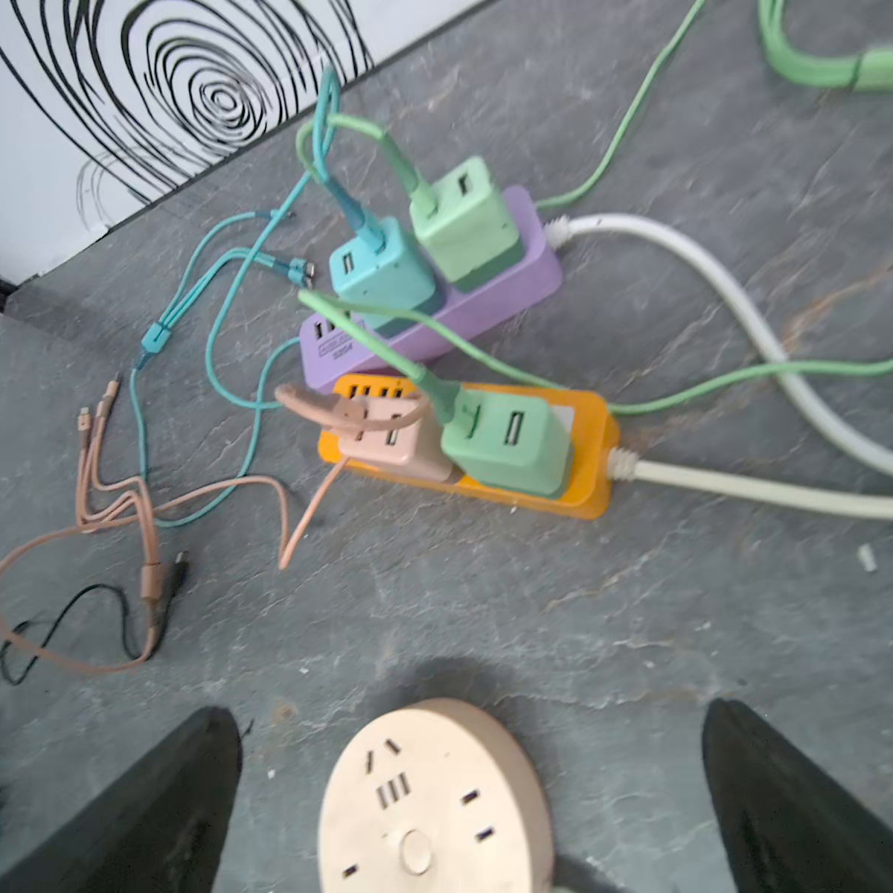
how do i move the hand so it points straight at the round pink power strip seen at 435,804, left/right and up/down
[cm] Left by 1.2 cm / down by 13.0 cm.
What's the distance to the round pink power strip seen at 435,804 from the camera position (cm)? 20.5 cm.
